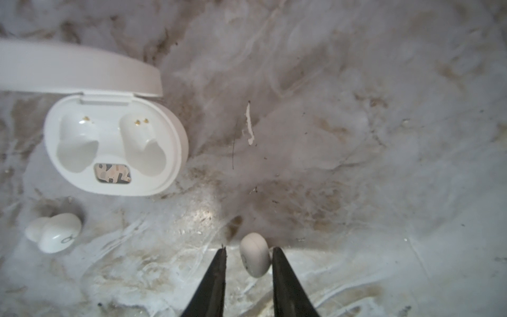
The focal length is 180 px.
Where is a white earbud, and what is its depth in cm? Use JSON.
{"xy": [53, 232], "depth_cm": 9.2}
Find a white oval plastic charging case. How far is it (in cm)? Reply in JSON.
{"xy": [104, 126], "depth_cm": 7.2}
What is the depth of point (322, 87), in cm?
8.2
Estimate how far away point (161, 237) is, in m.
0.11
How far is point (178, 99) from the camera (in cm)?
8.6
